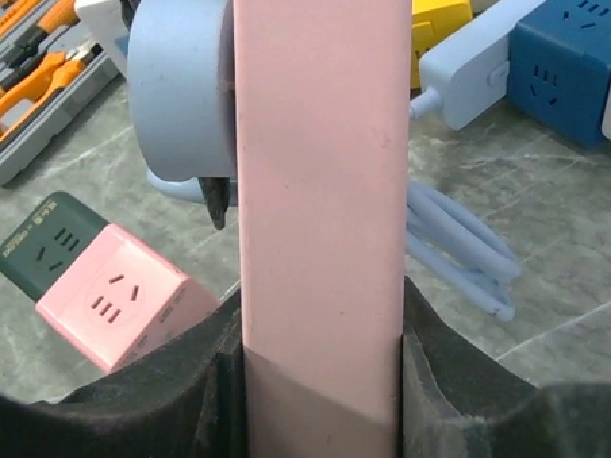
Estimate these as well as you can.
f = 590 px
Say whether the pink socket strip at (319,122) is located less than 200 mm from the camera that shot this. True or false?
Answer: True
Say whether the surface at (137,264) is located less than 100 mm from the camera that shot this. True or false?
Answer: False
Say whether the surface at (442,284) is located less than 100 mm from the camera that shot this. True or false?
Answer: False
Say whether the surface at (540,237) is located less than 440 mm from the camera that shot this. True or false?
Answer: True
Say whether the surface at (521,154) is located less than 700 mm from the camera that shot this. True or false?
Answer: True
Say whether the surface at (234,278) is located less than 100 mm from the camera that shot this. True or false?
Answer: False
